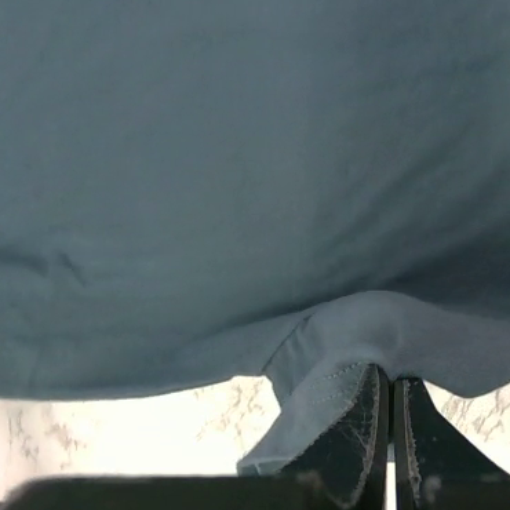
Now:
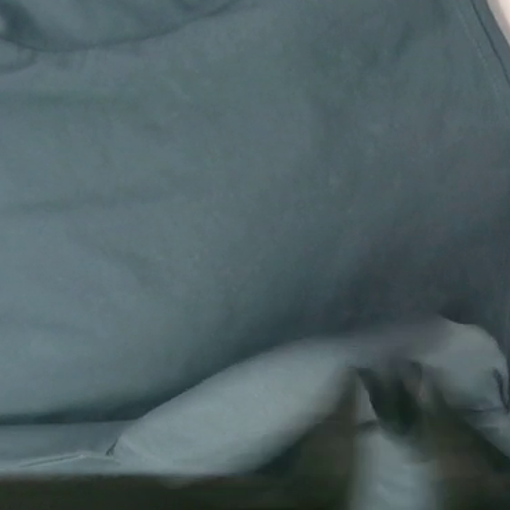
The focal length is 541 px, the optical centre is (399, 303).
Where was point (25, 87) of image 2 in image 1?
out of view
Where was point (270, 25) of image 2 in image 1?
out of view
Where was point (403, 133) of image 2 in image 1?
out of view
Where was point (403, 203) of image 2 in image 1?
out of view
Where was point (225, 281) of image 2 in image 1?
out of view
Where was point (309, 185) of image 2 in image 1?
out of view
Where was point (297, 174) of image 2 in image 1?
out of view
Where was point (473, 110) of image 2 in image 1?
out of view
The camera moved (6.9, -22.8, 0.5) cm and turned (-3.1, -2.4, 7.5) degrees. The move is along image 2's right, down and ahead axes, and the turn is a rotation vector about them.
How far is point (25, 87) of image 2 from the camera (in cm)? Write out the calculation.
Match in image 1: out of view, so can't triangulate
Estimated depth ≈ 28.2 cm
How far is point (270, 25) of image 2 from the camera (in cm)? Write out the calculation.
Match in image 1: out of view, so can't triangulate
Estimated depth ≈ 24.4 cm
